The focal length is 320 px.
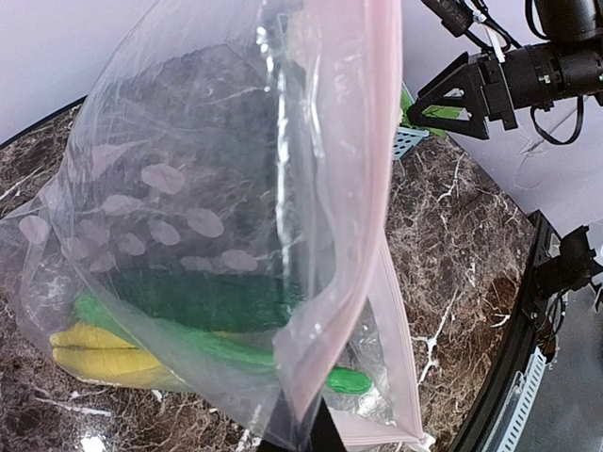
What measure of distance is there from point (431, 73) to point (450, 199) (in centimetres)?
31.8

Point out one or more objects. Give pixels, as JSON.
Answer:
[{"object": "narrow pale pink zipper strip", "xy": [363, 141]}]

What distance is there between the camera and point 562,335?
45.1 centimetres

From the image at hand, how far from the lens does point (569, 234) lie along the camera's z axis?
409 millimetres

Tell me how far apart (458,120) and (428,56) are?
0.477 metres

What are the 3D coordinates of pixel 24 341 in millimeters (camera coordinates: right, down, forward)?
(-277, 118, 239)

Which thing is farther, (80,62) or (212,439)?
(80,62)

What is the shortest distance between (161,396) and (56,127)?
0.384 metres

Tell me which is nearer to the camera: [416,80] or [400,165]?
[400,165]

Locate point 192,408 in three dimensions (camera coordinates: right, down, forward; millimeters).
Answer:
(-97, 174, 268)

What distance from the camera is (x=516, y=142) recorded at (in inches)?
22.63

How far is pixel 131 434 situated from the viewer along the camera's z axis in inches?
9.32

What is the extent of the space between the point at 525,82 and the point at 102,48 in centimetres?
54.2

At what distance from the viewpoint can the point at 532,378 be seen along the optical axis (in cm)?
38.8

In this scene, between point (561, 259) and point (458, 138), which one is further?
point (458, 138)

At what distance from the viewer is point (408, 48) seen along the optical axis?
0.624 meters

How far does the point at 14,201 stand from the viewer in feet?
0.968

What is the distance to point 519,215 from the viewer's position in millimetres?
569
